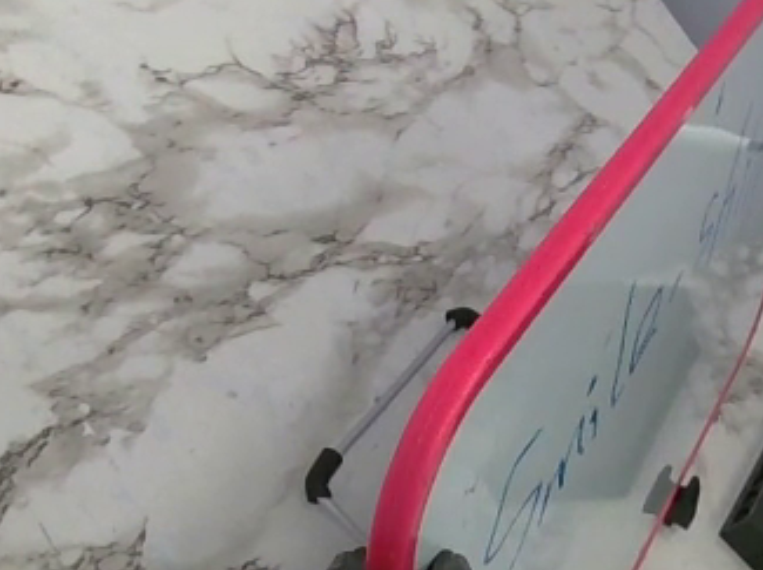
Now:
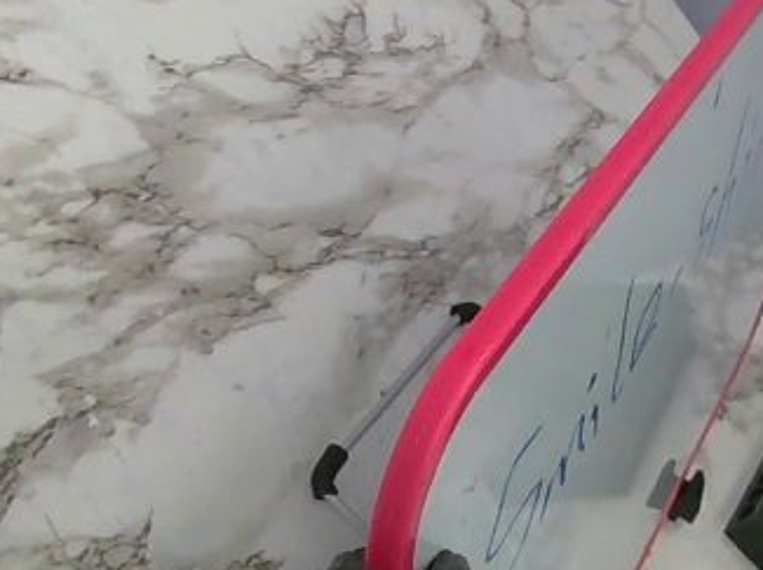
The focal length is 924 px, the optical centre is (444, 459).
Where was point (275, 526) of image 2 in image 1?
[270, 532]
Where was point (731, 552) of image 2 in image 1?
[726, 554]
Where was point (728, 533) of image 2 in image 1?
[724, 535]
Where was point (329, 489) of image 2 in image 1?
[323, 492]
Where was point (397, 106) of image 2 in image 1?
[389, 113]
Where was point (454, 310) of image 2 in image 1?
[449, 316]
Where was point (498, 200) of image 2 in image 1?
[491, 205]
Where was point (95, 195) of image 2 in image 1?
[87, 205]
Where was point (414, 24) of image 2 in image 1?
[405, 31]
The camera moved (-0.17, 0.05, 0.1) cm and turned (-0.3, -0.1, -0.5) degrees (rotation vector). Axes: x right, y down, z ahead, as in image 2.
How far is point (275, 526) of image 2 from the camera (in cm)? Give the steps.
Match in image 1: (270, 532)
Lens distortion: small
With the camera's turn undone = (270, 532) rotated by (0.3, 0.1, 0.5) degrees = (271, 526)
Parallax in x = 271 − 275 = -4 px, too small to triangulate
Depth by eye ≈ 38.8 cm
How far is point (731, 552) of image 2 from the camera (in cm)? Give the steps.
Match in image 1: (726, 554)
Lens distortion: small
With the camera's turn undone = (726, 554) rotated by (0.3, 0.1, 0.5) degrees = (727, 552)
Parallax in x = 727 − 731 = -4 px, too small to triangulate
Depth by eye ≈ 52.3 cm
